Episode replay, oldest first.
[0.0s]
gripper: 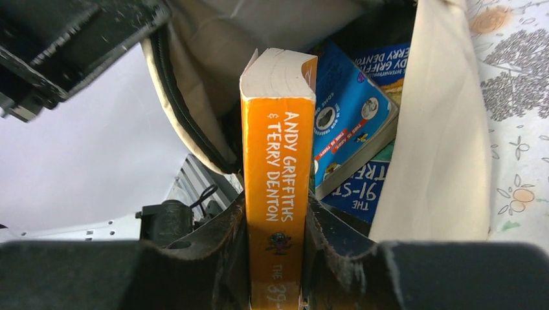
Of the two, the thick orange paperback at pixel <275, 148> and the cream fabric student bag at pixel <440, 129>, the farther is the cream fabric student bag.
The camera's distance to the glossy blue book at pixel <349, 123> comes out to 0.296 metres.
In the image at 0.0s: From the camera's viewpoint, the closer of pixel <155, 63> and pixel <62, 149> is pixel <155, 63>.
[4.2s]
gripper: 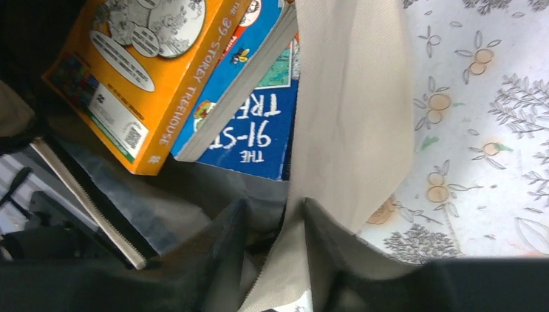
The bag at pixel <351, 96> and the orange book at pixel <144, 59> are 0.142 metres apart.
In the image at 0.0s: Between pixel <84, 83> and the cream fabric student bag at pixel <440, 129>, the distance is 0.277 metres.
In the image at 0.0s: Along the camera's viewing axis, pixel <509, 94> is 0.254 metres out.
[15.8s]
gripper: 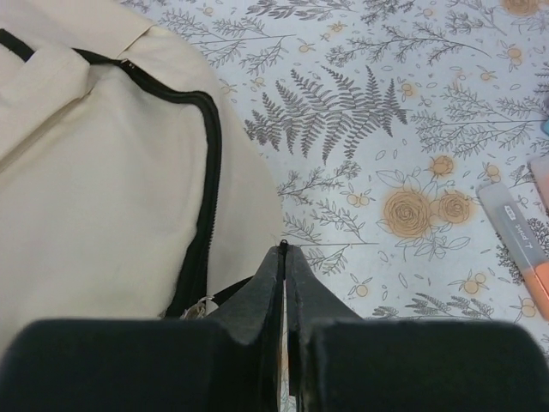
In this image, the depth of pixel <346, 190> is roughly 0.321 metres.
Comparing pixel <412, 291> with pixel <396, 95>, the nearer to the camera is pixel <412, 291>.
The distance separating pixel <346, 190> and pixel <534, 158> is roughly 0.175 metres.
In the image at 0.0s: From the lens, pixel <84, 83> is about 0.170 metres away.
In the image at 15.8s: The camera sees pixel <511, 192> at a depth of 0.315 metres.
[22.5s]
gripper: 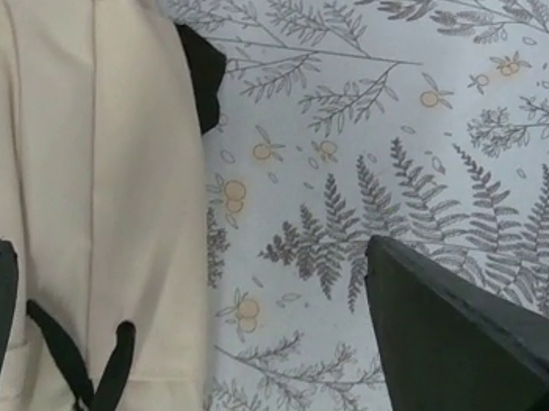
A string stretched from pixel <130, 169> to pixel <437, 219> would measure 0.154 metres.
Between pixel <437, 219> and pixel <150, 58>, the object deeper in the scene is pixel <437, 219>.
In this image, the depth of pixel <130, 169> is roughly 0.290 metres.
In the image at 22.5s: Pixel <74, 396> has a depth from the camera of 0.271 metres.
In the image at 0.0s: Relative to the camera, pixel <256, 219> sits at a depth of 0.096 metres.
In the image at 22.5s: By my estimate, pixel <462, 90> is 0.350 metres from the camera.
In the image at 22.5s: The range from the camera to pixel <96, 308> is 0.282 metres.
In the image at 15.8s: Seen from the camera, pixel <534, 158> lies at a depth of 0.323 metres.
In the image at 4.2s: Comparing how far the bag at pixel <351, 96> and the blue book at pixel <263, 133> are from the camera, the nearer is the bag.
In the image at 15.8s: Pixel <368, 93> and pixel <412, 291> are 0.185 metres apart.
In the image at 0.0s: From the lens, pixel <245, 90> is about 0.084 metres away.
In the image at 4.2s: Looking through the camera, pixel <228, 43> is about 0.212 metres away.
